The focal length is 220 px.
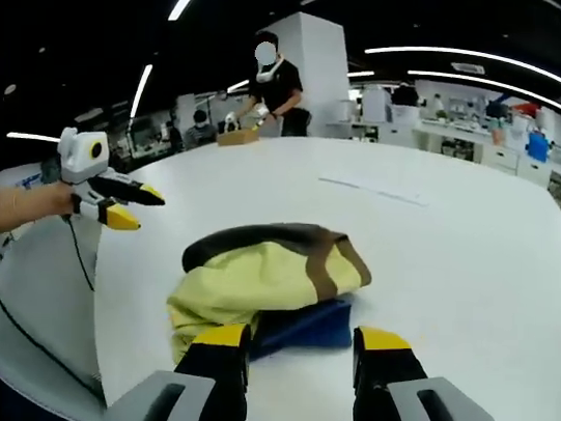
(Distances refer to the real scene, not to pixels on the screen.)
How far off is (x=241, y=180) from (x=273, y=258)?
1.533 feet

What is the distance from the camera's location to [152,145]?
444.8 centimetres

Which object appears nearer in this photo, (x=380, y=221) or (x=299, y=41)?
(x=380, y=221)

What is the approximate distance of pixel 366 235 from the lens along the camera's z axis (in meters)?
0.310

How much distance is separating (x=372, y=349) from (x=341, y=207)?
1.129 feet

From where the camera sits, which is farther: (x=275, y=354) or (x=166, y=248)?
(x=166, y=248)

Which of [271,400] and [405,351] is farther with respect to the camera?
[271,400]

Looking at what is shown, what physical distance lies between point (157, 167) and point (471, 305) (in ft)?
5.117

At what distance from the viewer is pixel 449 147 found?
3.437m

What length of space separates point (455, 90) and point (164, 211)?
7001mm

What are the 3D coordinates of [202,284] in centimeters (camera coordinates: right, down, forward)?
(-6.3, 5.8, 16.1)

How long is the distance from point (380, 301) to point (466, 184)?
1.708ft

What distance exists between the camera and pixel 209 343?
0.080 m

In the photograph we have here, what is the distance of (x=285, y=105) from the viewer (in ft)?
4.906

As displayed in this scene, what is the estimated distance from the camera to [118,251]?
1.188ft

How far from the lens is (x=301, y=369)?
14.6cm

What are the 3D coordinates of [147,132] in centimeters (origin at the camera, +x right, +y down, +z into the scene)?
(-336.9, -201.7, 459.5)

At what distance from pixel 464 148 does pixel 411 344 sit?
4.899 m

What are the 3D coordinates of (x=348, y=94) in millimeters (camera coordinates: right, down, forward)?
(1029, -1832, 2994)

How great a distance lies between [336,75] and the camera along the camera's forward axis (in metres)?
2.756

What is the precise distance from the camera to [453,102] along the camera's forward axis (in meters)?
4.061

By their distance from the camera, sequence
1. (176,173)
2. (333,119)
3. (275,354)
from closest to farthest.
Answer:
(275,354) < (176,173) < (333,119)

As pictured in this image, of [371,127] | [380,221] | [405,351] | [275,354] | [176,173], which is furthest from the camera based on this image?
[371,127]
